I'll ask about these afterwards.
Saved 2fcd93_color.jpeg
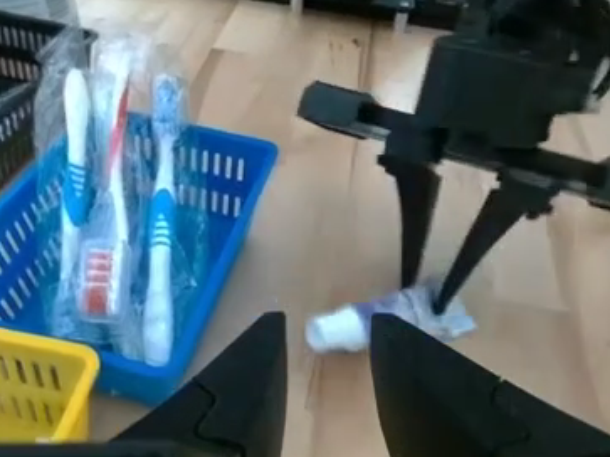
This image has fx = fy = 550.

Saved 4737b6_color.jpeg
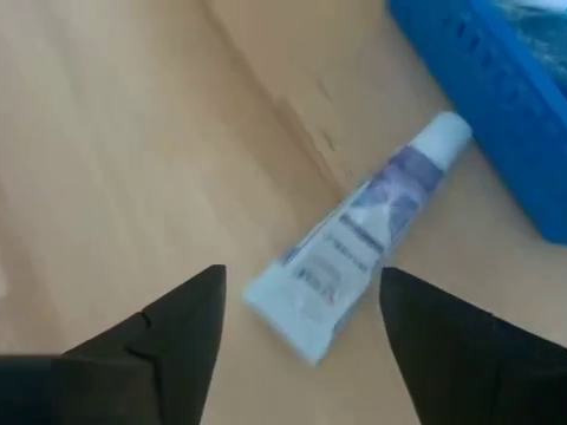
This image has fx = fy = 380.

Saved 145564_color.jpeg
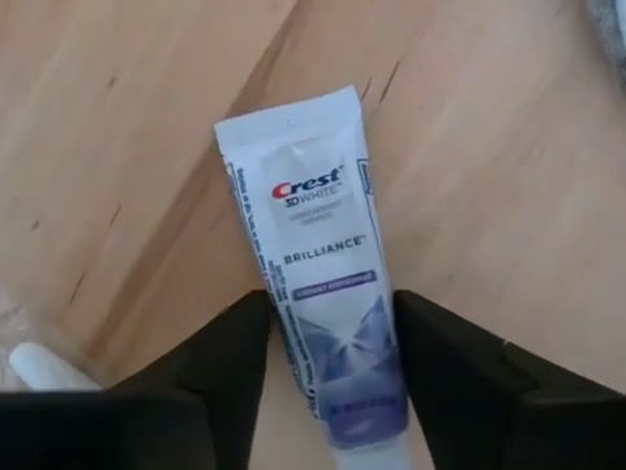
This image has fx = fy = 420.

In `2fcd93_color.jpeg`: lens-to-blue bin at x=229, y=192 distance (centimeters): 31.9
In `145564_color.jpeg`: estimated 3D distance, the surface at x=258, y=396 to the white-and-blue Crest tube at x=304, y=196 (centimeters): 4.5
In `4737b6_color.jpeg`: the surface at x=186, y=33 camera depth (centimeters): 17.8
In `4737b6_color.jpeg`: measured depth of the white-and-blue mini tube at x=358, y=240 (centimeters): 13.4
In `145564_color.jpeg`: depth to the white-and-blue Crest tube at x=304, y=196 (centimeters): 9.0
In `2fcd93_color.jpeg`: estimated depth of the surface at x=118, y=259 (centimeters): 23.7
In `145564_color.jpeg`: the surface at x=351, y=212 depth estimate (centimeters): 9.0
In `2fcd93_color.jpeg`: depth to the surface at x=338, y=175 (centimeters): 38.0
